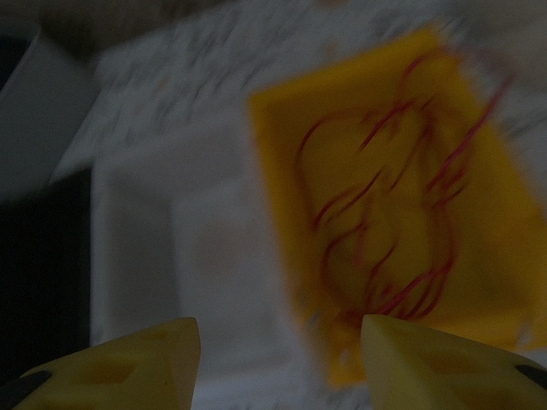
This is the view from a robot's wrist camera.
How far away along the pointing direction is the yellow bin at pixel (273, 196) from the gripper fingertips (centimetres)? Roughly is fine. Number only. 10
